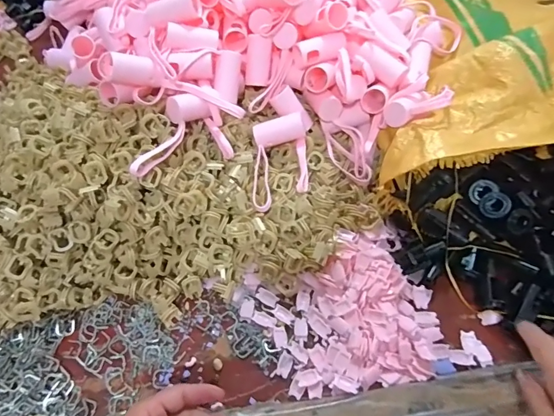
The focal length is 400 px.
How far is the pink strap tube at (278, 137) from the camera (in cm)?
47.3
